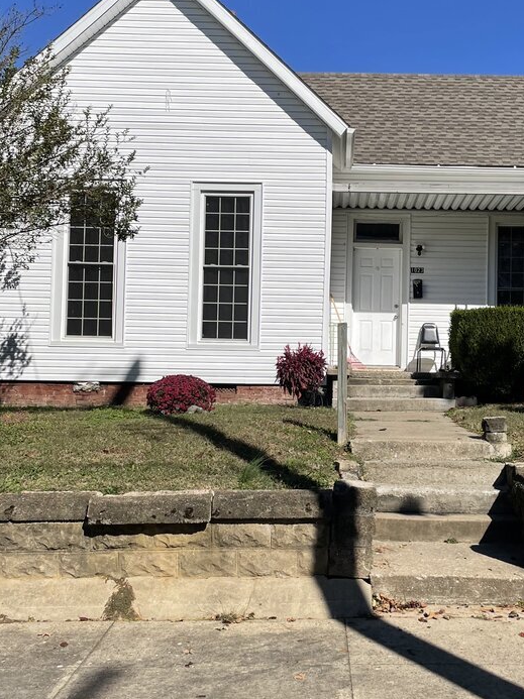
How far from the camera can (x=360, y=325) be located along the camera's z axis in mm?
14531

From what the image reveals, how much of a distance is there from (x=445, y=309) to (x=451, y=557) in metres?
9.07

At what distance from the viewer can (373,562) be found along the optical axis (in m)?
5.62

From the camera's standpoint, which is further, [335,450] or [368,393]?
[368,393]

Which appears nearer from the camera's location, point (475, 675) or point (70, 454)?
point (475, 675)

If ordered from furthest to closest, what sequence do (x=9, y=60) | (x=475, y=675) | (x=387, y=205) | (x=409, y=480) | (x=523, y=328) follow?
(x=387, y=205) → (x=523, y=328) → (x=9, y=60) → (x=409, y=480) → (x=475, y=675)

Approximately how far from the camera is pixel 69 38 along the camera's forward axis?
42.1 ft

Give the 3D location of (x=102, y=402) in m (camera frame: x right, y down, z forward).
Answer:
(-2.48, 0.84, 12.95)

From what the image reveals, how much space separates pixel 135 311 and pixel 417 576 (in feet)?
27.8

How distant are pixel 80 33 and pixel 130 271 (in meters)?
3.74

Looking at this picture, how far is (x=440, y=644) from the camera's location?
4617 mm

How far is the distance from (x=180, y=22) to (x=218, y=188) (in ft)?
8.73

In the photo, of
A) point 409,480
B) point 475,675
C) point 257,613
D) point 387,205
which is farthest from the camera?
point 387,205

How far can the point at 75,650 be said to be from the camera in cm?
475

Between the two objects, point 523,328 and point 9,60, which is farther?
point 523,328

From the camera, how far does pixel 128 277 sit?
1300cm

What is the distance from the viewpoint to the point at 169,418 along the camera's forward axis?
10.4 meters

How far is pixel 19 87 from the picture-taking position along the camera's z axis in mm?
10055

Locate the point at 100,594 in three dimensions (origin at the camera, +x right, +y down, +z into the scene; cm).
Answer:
(-107, 164, 552)

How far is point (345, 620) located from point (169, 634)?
3.62 feet

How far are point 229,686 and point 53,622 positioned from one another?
1659mm

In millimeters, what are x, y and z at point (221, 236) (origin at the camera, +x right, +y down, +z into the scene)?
(-629, -1810, 13046)

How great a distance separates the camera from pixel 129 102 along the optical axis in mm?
12979
